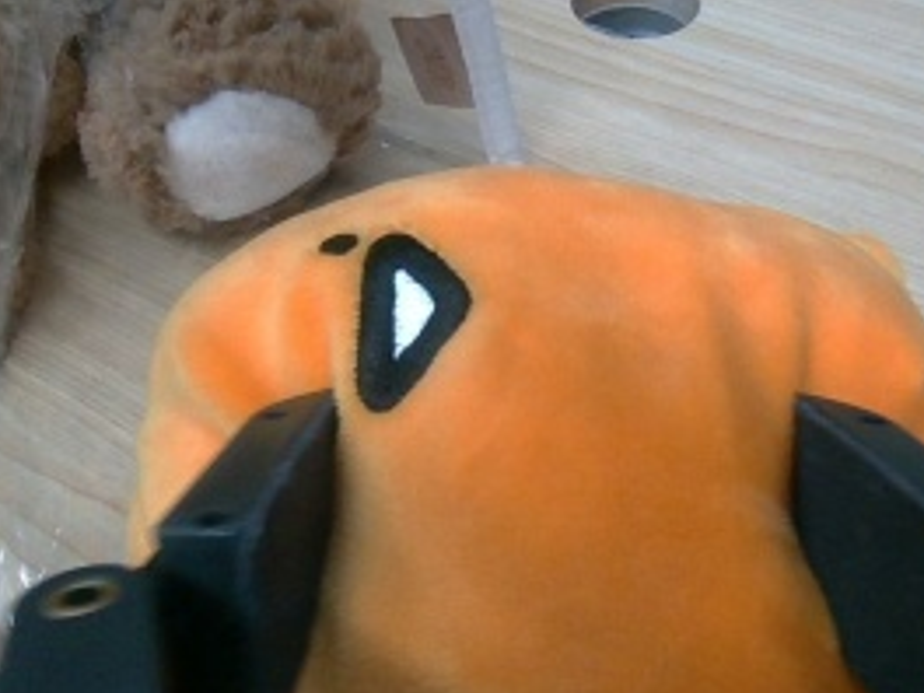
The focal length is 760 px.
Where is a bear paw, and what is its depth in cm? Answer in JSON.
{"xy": [236, 145], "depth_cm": 20.3}
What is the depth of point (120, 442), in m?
0.204
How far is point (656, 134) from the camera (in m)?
0.255
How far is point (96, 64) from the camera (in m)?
0.203
